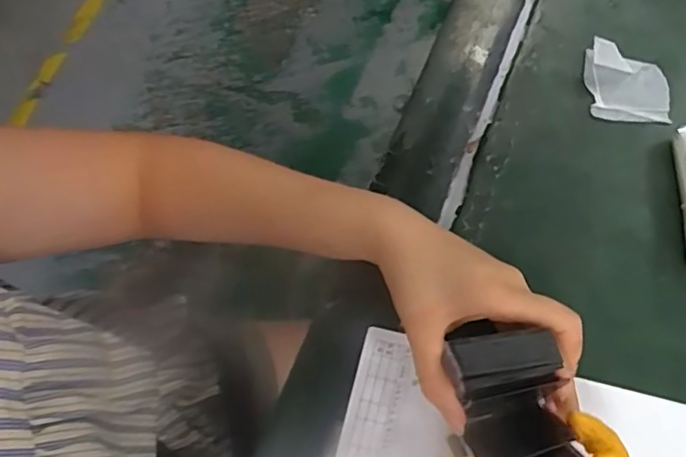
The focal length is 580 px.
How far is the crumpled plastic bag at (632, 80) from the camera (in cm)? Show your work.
Edge pixels: (583, 80), (667, 80)
Physical span ≈ 6.1 cm
Span in pixels = 667 - 583 = 84 px
Distance = focal length × physical span / span in pixels = 580 × 6.1 / 84 = 42.1 cm
